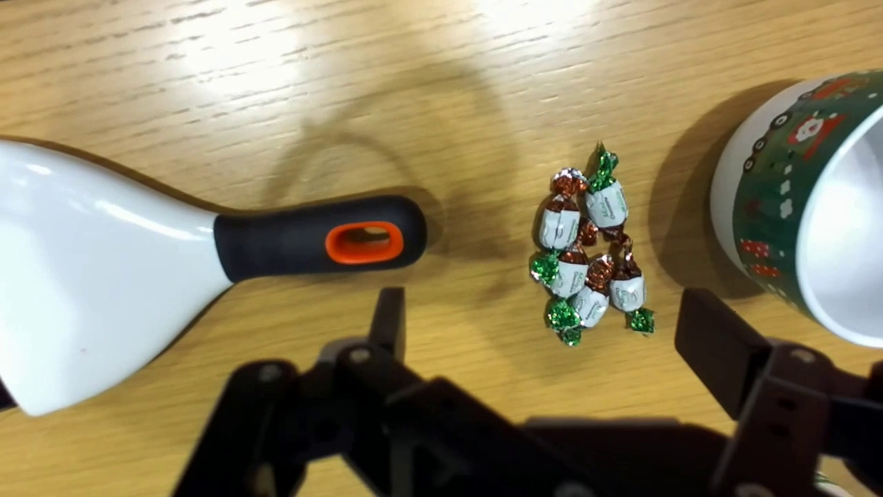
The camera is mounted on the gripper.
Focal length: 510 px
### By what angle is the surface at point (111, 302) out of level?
Around 4°.

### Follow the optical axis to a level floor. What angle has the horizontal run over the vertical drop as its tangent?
Around 20°.

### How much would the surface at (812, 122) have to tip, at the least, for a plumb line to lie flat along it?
Around 2°.

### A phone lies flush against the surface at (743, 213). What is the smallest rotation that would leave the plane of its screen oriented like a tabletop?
Around 85°.

